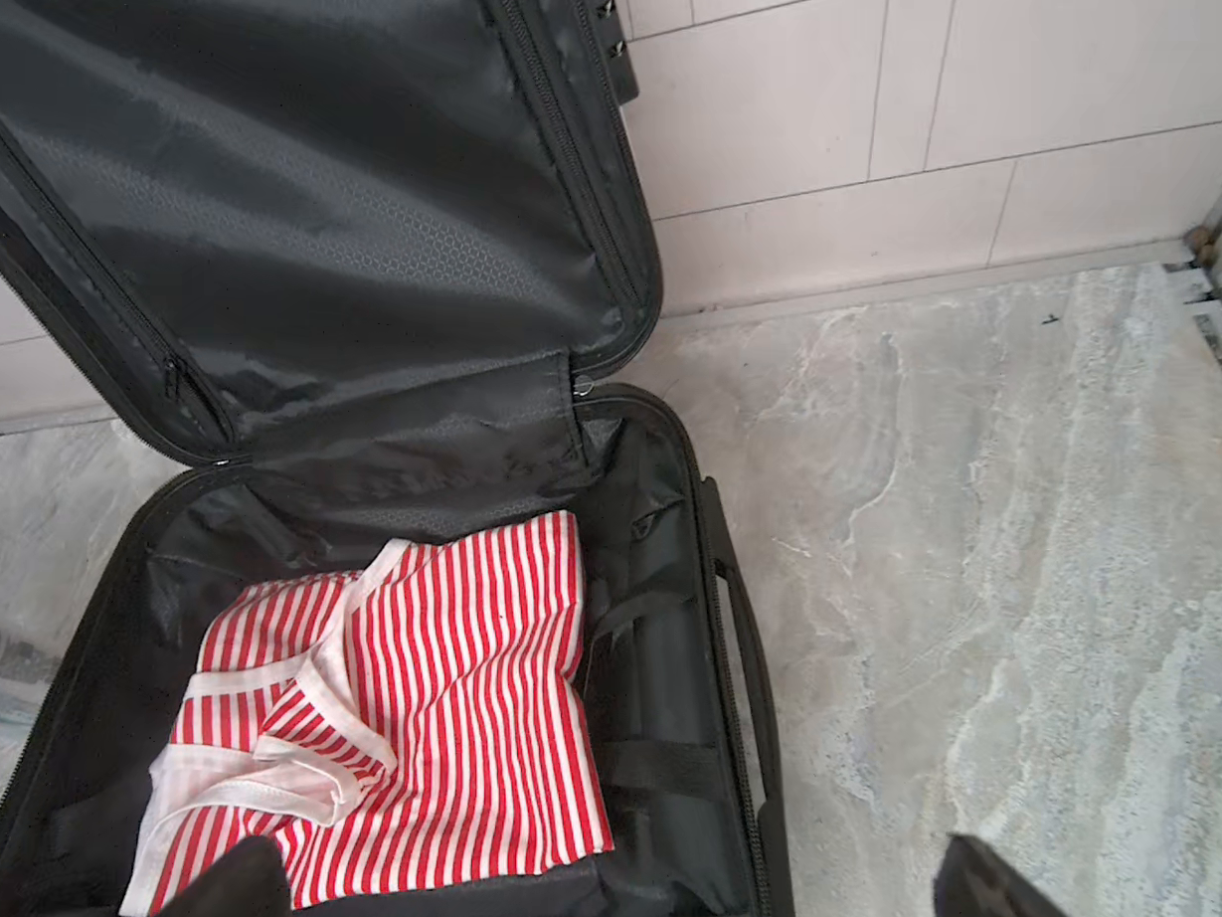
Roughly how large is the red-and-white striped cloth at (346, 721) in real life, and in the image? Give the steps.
Real size ≈ 23.1 cm
Opposite edges: (166, 747), (572, 689)
Size in pixels = sqrt((572 - 166)^2 + (747 - 689)^2) = 410 px
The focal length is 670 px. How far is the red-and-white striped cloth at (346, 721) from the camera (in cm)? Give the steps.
Depth = focal length * real size / size in pixels = 670 * 23.1 / 410 = 37.7 cm
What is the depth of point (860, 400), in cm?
47.7
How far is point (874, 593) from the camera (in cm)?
41.0
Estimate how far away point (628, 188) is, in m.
0.348
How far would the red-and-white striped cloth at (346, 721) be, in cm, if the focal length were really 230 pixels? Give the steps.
Depth = focal length * real size / size in pixels = 230 * 23.1 / 410 = 13.0 cm
